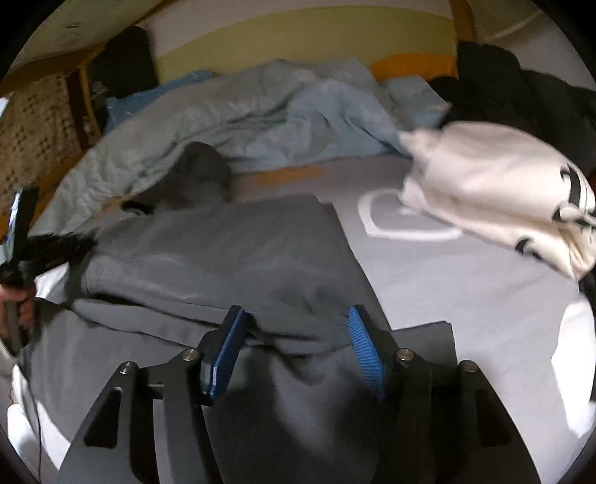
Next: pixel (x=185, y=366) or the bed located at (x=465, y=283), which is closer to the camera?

pixel (x=185, y=366)

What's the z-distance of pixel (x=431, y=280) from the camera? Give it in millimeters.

approx. 170 millimeters

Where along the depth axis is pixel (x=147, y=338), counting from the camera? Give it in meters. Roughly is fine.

approx. 0.13 meters

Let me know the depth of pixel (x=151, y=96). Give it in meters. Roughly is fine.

approx. 0.74 meters

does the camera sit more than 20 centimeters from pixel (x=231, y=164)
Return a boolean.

true

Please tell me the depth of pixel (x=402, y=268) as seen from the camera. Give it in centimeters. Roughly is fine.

approx. 19 centimeters

